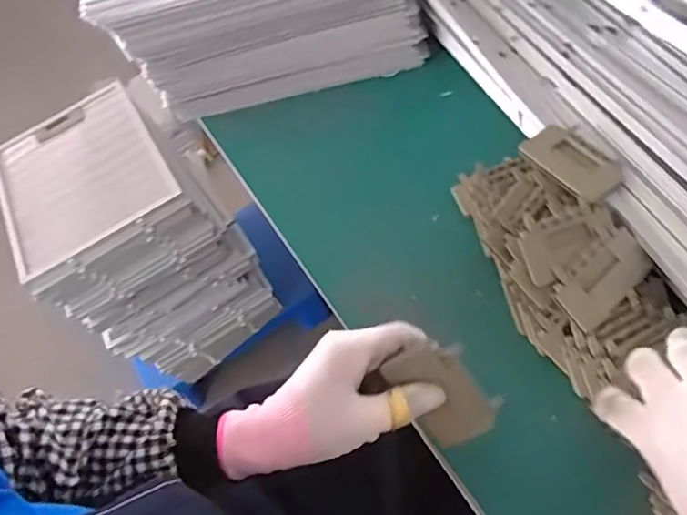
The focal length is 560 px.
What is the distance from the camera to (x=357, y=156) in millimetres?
779

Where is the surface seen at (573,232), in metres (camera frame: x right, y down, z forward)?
(0.181, -0.020, 0.436)

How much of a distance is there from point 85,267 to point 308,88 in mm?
413

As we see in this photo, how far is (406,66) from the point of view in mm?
703

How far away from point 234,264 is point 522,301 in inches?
25.71

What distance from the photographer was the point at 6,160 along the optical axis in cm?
100.4

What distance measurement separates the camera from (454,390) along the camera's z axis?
0.375 meters

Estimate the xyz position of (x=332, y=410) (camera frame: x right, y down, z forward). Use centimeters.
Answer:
(-0.7, 9.8, 36.0)

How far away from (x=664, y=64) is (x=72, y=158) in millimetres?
903

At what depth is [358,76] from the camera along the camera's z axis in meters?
0.719

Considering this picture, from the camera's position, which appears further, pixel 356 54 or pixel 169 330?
pixel 169 330

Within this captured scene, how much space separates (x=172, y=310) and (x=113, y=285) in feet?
0.514

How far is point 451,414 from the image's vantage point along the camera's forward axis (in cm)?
38.4

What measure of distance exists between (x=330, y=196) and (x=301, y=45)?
22.6 centimetres

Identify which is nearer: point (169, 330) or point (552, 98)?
point (552, 98)

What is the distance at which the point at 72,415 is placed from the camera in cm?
39.9

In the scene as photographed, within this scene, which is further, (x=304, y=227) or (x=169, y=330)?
(x=169, y=330)

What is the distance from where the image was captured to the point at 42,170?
3.240ft

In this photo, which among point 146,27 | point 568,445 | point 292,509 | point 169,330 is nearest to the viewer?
point 568,445

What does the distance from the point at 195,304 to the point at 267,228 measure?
409mm

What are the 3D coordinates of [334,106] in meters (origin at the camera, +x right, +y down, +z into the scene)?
(-0.012, -0.201, 0.744)

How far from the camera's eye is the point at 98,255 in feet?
2.723

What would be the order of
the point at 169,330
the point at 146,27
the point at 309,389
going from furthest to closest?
the point at 169,330, the point at 146,27, the point at 309,389
